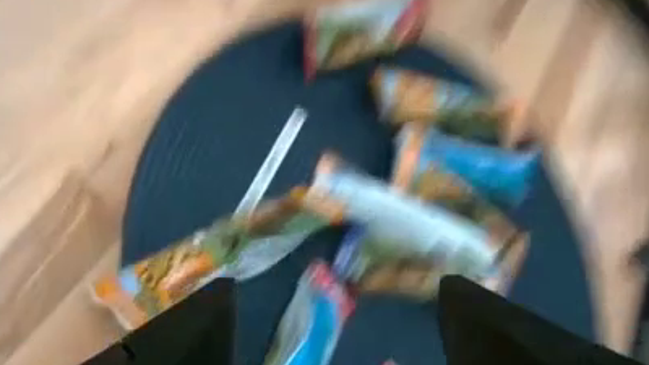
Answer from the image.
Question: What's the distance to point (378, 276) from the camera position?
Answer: 12.3 in

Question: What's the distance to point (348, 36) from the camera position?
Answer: 13.9 in

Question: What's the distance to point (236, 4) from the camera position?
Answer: 13.5 in

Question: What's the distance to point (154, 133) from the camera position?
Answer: 11.2 in

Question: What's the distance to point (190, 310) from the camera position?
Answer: 3.3 in

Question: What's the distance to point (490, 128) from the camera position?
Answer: 15.8 in

